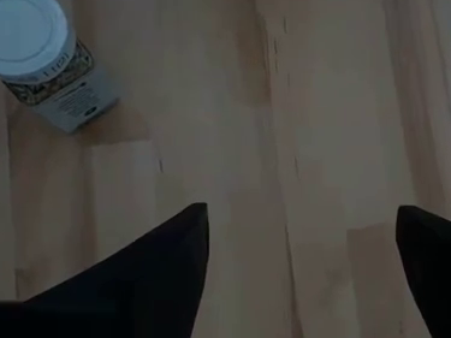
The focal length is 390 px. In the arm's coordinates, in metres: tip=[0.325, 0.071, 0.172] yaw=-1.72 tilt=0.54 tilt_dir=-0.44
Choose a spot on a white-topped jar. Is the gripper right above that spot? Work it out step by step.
White-topped jar: at (19, 41)
Spot straight below the gripper: (242, 216)
Offset right in the picture ≈ -0.112 m
Offset up in the picture ≈ 0.076 m
Picture right, in the arm's axes = (cos(yaw), sin(yaw)) = (cos(-1.72), sin(-1.72)) = (-0.149, -0.989)
Picture up, in the arm's axes = (-sin(yaw), cos(yaw)) = (0.989, -0.149)
Move = offset right × picture right + offset up × picture up = -0.112 × (-0.149, -0.989) + 0.076 × (0.989, -0.149) = (0.092, 0.099) m
New position = tip + move = (0.325, 0.071) + (0.092, 0.099) = (0.417, 0.170) m
Length of the move = √(0.092² + 0.099²) = 0.135 m
Lined up (within 0.02 m)? 0.135 ≥ 0.02, so no
